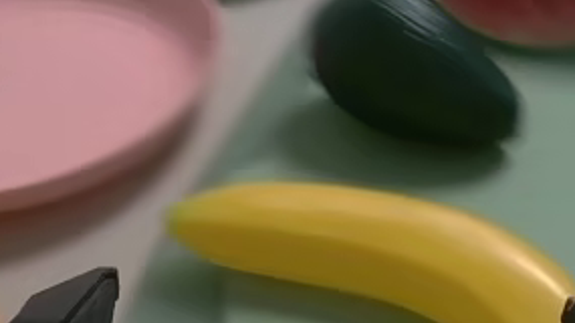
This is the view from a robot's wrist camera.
<question>If you crop this photo a little at a time from the bottom edge, which of the banana at pixel [438, 261] or the avocado at pixel [398, 63] gets cut off first?</question>
<answer>the banana</answer>
<question>To move the banana at pixel [438, 261] off the picture by the shortest route, should it be slid right or left?</question>
<answer>right</answer>
